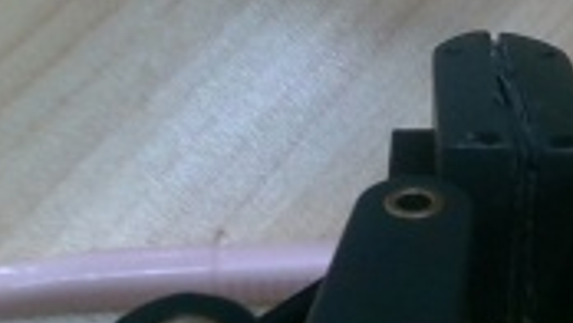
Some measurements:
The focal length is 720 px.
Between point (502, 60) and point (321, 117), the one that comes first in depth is point (502, 60).
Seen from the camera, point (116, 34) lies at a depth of 0.127 m.
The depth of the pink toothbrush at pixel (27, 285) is 0.118 m.
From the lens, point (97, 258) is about 0.119 m away.
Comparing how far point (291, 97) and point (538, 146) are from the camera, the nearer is point (538, 146).
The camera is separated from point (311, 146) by 0.121 m.
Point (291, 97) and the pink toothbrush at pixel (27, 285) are 0.048 m apart.
